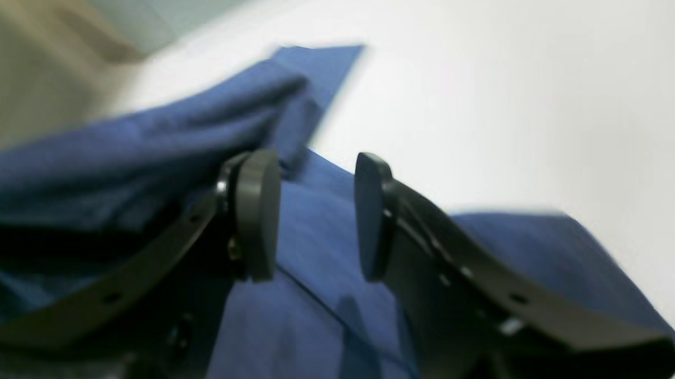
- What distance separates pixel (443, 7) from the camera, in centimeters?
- About 32.7 centimeters
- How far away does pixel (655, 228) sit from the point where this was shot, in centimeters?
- About 17.1 centimeters
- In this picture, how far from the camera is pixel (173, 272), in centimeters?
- About 6.3 centimeters
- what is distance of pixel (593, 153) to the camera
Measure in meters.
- About 0.201 meters
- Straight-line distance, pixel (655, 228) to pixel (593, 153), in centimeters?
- About 5.5 centimeters
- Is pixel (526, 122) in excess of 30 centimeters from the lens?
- No
